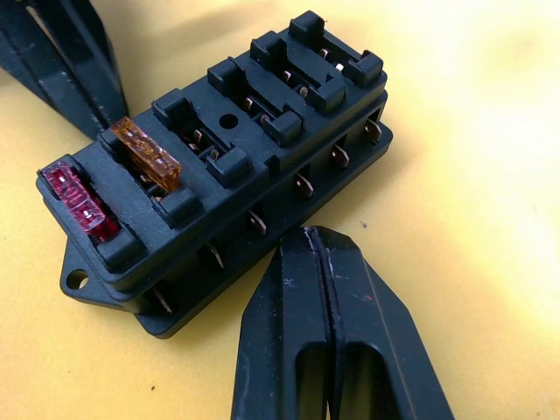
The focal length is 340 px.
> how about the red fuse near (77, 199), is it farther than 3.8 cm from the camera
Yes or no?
yes
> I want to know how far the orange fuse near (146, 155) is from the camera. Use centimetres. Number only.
7.3
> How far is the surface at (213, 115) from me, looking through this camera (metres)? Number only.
0.087
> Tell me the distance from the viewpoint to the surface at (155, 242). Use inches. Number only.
2.8
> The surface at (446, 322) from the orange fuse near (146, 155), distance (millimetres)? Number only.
87
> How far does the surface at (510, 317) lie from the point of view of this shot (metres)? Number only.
0.092
